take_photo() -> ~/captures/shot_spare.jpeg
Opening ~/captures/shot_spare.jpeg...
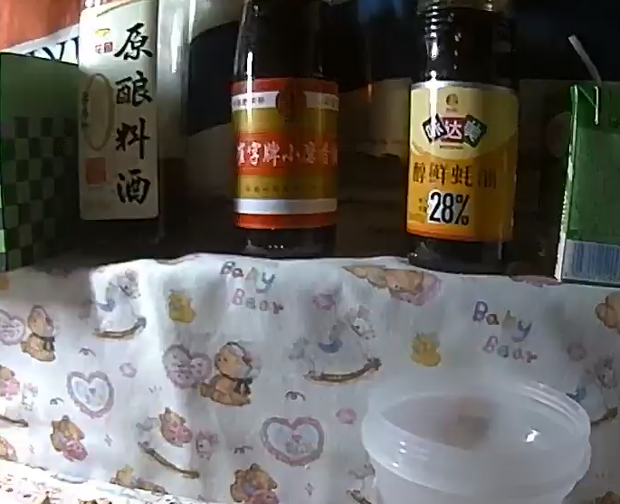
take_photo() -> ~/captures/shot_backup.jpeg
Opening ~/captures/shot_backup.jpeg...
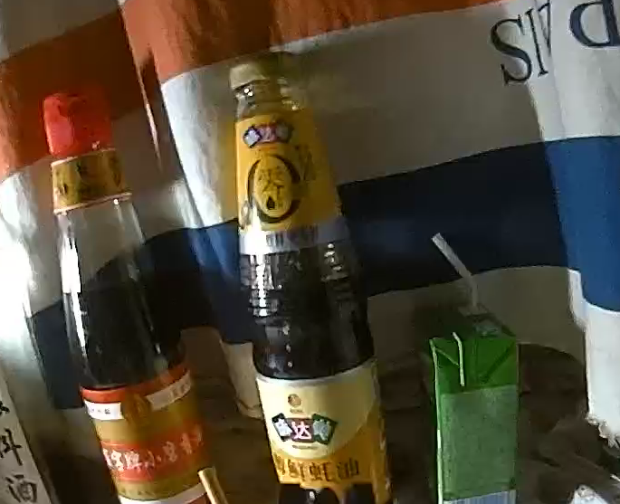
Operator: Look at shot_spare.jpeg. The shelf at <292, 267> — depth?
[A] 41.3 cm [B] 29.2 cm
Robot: [B] 29.2 cm
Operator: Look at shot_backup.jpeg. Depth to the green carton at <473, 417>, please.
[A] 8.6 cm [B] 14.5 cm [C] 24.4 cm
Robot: [C] 24.4 cm
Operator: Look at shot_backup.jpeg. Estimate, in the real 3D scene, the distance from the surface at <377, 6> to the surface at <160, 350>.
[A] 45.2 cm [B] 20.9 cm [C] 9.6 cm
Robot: [B] 20.9 cm
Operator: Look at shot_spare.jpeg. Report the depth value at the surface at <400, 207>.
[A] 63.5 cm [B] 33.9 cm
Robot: [B] 33.9 cm
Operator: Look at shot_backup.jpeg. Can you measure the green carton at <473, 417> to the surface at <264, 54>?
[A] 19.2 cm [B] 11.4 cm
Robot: [A] 19.2 cm
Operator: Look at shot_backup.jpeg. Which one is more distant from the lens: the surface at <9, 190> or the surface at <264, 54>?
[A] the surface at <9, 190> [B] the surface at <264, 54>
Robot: [A] the surface at <9, 190>
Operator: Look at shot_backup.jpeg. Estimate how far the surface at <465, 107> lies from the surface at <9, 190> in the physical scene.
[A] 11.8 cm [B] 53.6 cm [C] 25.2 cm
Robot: [C] 25.2 cm
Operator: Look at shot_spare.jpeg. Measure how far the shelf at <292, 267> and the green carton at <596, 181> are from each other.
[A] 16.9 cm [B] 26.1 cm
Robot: [A] 16.9 cm
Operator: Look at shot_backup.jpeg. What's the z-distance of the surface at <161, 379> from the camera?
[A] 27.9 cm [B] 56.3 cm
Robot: [A] 27.9 cm
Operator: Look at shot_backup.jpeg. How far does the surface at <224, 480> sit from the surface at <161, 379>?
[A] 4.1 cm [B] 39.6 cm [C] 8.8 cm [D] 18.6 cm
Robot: [C] 8.8 cm
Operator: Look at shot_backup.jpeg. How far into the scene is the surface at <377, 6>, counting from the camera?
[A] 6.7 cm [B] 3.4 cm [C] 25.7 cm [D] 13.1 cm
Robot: [C] 25.7 cm
